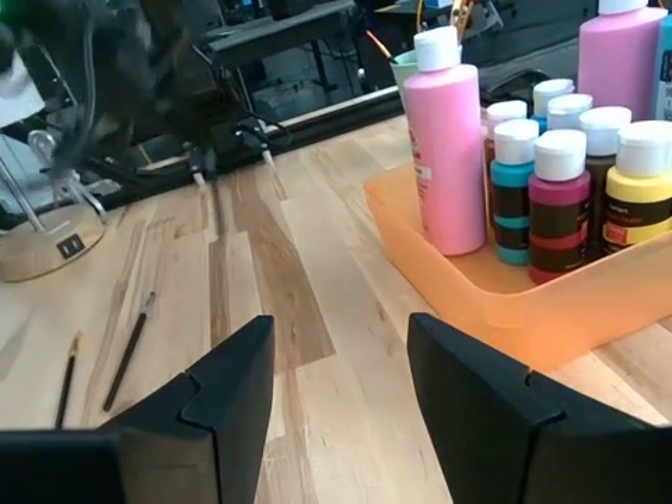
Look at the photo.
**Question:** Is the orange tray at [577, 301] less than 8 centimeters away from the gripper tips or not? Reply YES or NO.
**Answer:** NO

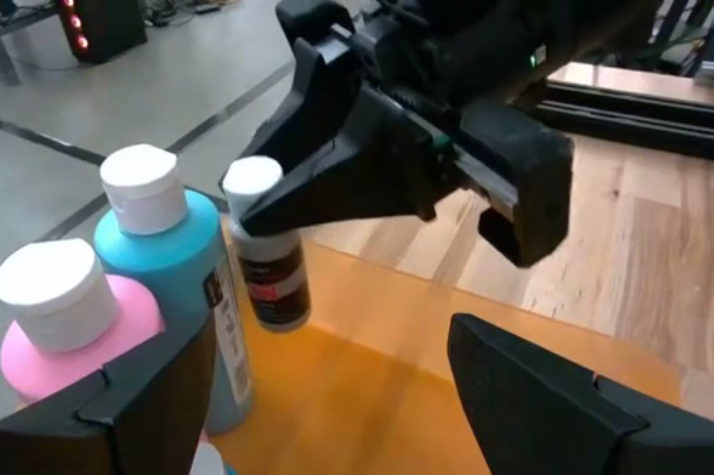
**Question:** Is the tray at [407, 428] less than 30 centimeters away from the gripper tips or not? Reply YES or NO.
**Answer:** YES

